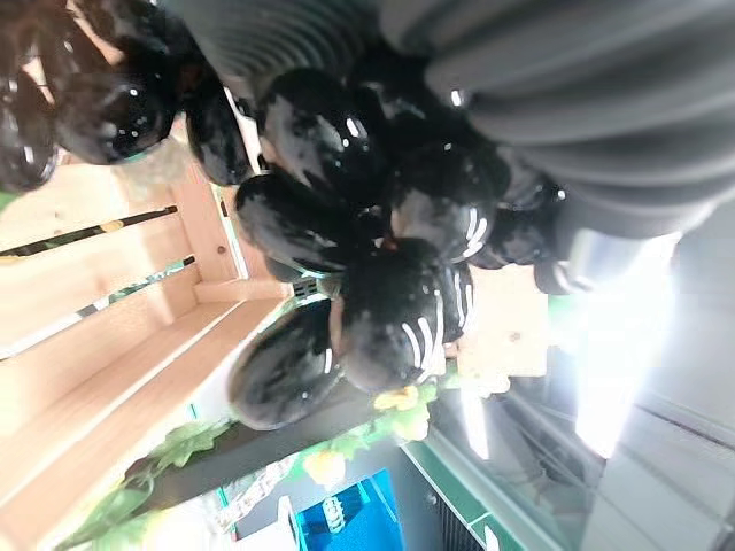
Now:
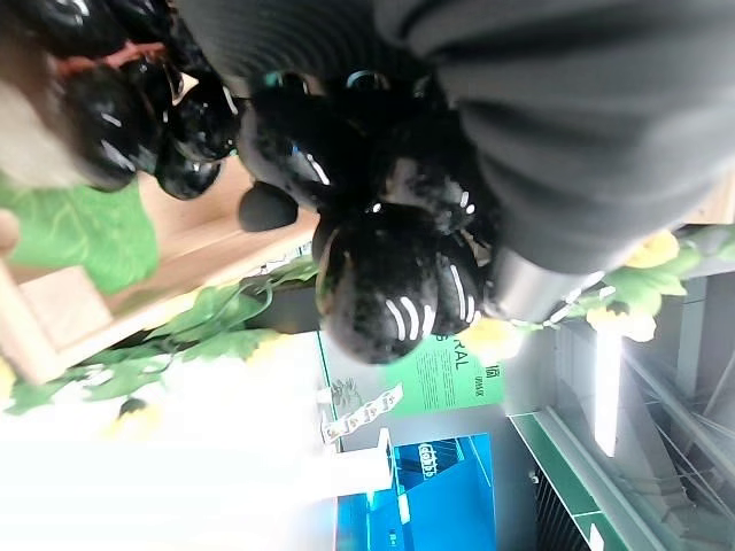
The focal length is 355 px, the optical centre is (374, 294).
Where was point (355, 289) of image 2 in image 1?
moved
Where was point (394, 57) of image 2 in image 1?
on the gripper
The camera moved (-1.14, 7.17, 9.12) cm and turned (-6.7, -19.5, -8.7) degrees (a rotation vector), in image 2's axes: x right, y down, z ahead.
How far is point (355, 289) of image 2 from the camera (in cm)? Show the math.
Match in image 1: it moved, so can't triangulate
Depth ≈ 7.4 cm
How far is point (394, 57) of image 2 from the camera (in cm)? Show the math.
Match in image 1: it moves with the camera, so can't triangulate
Depth ≈ 6.9 cm
